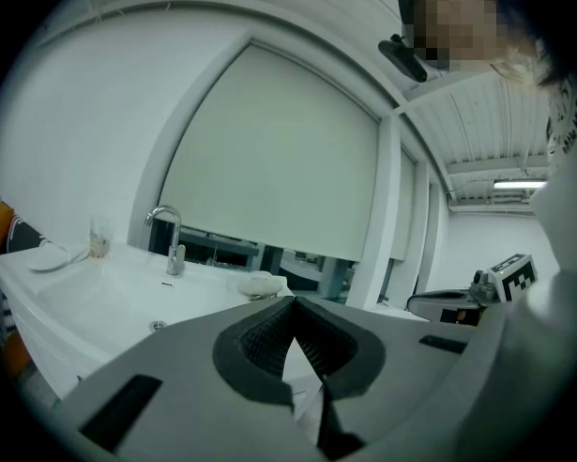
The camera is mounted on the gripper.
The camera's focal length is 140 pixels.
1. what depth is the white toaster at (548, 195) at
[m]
This image doesn't seem to have a white toaster in it.
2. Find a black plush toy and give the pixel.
I don't see any black plush toy in this image.
